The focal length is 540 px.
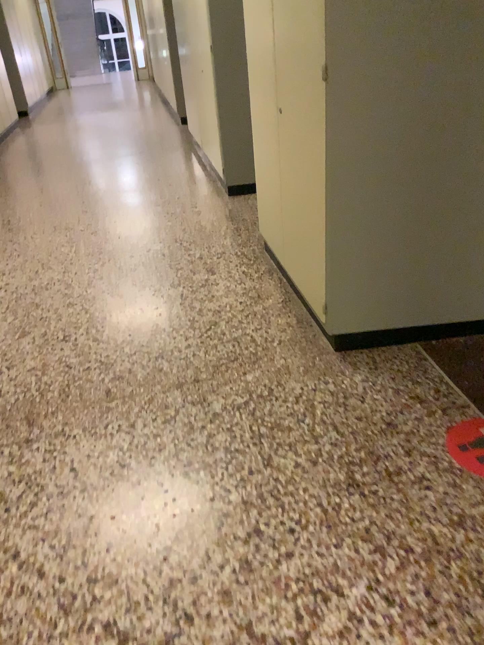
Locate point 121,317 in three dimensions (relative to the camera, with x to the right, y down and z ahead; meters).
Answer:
(-0.65, 0.01, 2.89)

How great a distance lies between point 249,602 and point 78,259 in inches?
109

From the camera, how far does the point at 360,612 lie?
1380 mm

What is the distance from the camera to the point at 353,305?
226cm

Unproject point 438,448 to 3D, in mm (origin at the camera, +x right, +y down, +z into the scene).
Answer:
(682, 459, 1847)

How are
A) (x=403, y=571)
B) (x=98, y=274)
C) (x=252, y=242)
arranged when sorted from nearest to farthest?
(x=403, y=571)
(x=98, y=274)
(x=252, y=242)

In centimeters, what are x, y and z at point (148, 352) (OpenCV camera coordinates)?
(-44, 18, 256)

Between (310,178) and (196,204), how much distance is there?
7.66ft

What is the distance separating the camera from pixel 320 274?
228cm

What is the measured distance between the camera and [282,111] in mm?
2357

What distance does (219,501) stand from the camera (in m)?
1.74

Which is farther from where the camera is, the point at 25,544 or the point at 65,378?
the point at 65,378

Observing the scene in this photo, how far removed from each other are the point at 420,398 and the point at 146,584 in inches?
47.7

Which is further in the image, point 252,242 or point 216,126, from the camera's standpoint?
point 216,126

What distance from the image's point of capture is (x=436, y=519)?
161cm

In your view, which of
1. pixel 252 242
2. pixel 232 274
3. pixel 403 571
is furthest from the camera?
pixel 252 242

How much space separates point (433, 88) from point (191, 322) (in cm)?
153

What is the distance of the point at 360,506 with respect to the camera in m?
1.67

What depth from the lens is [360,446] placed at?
1.90 meters

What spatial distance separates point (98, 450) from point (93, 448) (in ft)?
0.09

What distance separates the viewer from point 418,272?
2.21 metres

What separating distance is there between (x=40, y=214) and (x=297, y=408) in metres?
3.50

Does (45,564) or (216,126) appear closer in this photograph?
(45,564)
